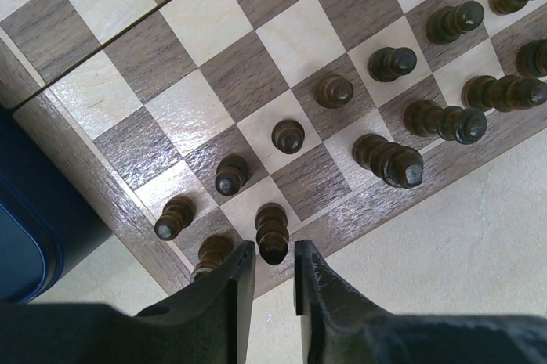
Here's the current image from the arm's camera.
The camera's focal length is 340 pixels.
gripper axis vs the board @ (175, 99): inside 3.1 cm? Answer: no
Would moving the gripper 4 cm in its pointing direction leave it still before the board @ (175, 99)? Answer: yes
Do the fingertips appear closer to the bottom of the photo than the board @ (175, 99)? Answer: yes
